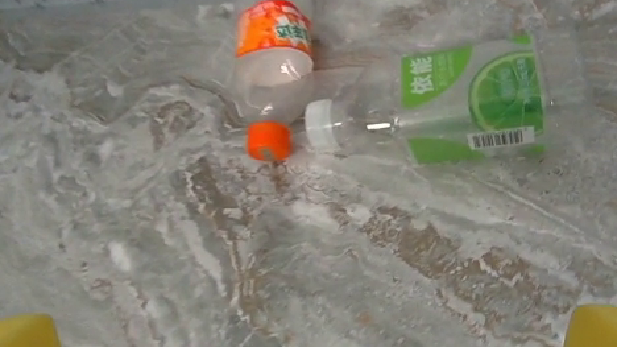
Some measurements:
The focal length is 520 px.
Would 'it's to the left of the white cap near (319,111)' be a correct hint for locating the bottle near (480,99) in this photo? no
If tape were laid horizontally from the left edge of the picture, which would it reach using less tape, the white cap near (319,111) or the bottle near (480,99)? the white cap
